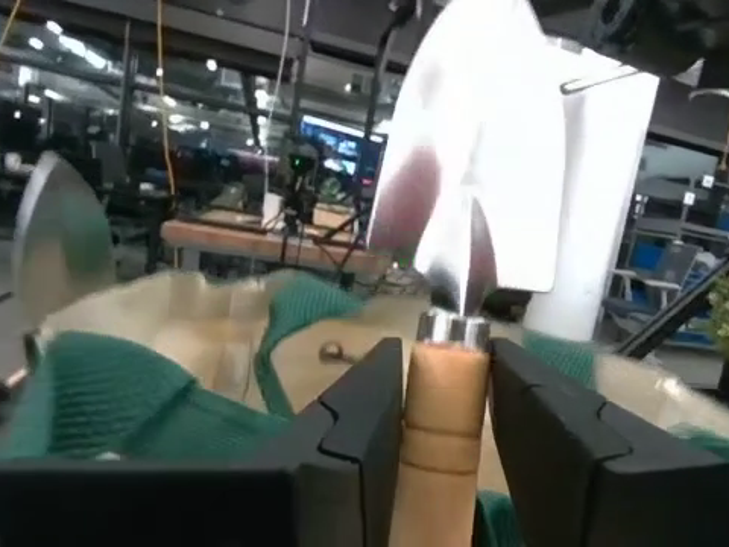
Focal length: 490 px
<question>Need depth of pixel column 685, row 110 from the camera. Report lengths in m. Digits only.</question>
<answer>3.905</answer>
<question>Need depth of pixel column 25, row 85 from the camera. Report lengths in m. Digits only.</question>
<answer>3.501</answer>
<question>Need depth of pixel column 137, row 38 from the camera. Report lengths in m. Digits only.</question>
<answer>3.603</answer>
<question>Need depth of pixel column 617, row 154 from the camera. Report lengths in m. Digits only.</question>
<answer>3.519</answer>
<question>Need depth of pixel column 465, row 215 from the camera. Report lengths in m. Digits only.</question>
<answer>0.103</answer>
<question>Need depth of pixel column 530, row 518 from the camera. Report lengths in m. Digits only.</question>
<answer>0.077</answer>
